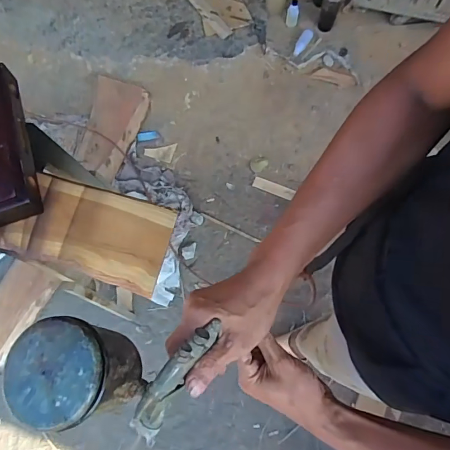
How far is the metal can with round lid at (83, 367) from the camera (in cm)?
33.6
